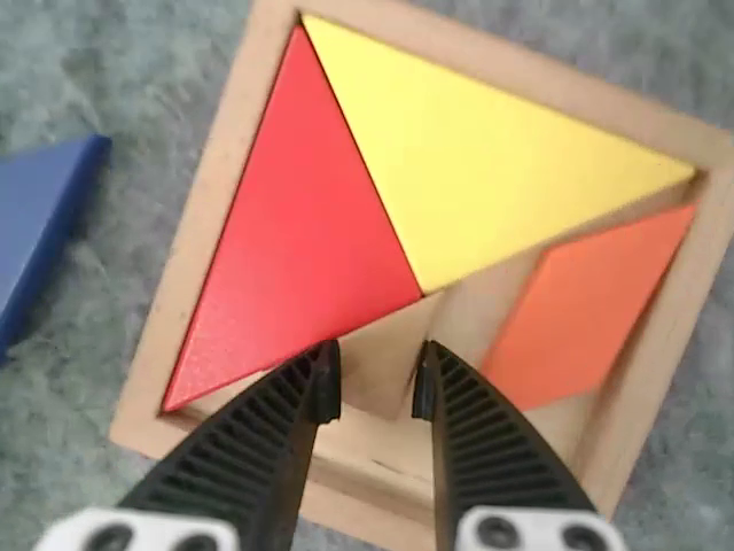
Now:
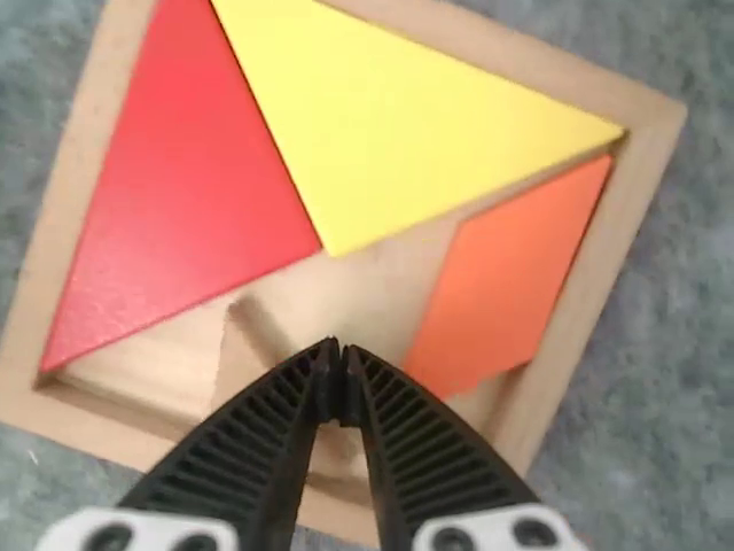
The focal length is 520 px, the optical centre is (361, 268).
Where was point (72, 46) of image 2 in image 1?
[197, 102]
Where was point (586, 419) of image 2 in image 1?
[668, 453]
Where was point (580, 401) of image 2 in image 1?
[662, 434]
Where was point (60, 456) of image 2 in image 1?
hidden
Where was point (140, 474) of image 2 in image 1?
hidden
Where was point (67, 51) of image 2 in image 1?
[192, 106]
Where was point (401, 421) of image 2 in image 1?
on the gripper
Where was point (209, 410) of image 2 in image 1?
hidden
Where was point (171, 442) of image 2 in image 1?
hidden
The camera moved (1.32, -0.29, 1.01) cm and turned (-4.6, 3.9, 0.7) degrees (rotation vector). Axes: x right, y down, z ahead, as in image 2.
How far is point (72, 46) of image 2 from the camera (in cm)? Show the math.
Same point in image 1: (197, 102)
Lens distortion: small
Without the rotation = (197, 102) rotated by (4.6, -3.9, -0.7) degrees = (149, 52)
Shift in x = 149 − 72 = 77 px
Pixels from centre = 149 − 361 = -212 px
Depth = (focal length × move right − pixels from centre × move ahead) / shift = (520 × 1.32 − (-212) × 1.01) / 77 = (686.4 − (-214.12)) / 77 = 900.52 / 77 = 11.7 cm
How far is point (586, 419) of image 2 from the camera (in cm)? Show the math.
Same point in image 1: (668, 453)
Lens distortion: small
Without the rotation = (668, 453) rotated by (4.6, -3.9, -0.7) degrees = (617, 398)
Shift in x = 617 − 586 = 31 px
Pixels from centre = 617 − 361 = 256 px
Depth = (focal length × move right − pixels from centre × move ahead) / shift = (520 × 1.32 − 256 × 1.01) / 31 = (686.4 − 258.56) / 31 = 427.84 / 31 = 13.8 cm
